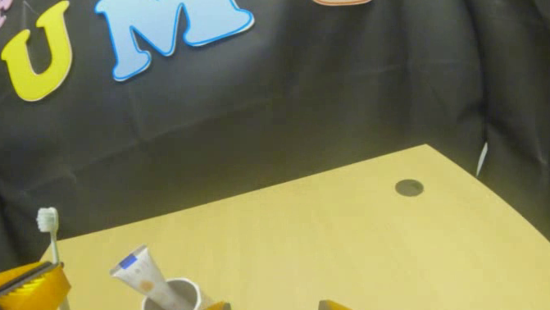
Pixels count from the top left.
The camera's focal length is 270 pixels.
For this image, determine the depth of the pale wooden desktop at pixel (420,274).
roughly 276 mm
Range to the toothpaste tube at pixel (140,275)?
roughly 211 mm
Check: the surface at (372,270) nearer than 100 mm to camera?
no
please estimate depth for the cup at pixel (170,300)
roughly 238 mm
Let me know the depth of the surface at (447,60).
roughly 522 mm
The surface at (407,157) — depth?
roughly 557 mm
